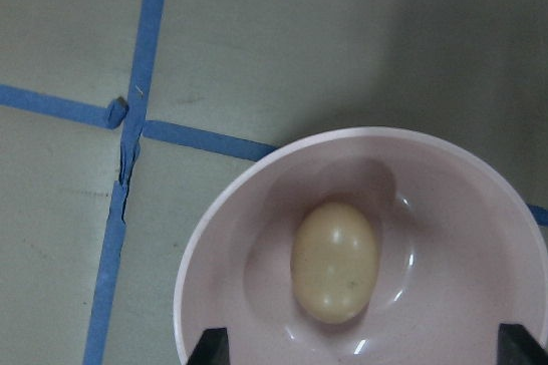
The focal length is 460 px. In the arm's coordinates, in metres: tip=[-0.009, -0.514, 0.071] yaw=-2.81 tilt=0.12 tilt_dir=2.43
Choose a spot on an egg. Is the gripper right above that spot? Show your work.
Egg: at (334, 260)
Where the gripper would land: (346, 285)
Gap right in the image ≈ -0.006 m
Gap up in the image ≈ 0.011 m
Image right, in the arm's axes = (cos(yaw), sin(yaw)) = (cos(-2.81), sin(-2.81)) = (-0.946, -0.326)
Image up, in the arm's axes = (-sin(yaw), cos(yaw)) = (0.326, -0.946)
Move = gap right * image right + gap up * image up = -0.006 * (-0.946, -0.326) + 0.011 * (0.326, -0.946) = (0.009, -0.008) m
Goal = tip + move = (-0.009, -0.514) + (0.009, -0.008) = (0.000, -0.522) m
Distance to move = sqrt(0.009^2 + (-0.008)^2) = 0.012 m
Lined up (within 0.02 m)? 0.012 < 0.02, so yes
